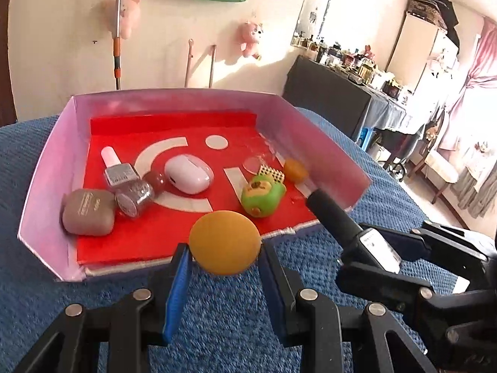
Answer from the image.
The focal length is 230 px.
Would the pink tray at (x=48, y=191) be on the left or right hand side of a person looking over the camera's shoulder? Left
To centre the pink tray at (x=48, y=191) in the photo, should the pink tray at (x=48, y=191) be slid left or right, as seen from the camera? Right
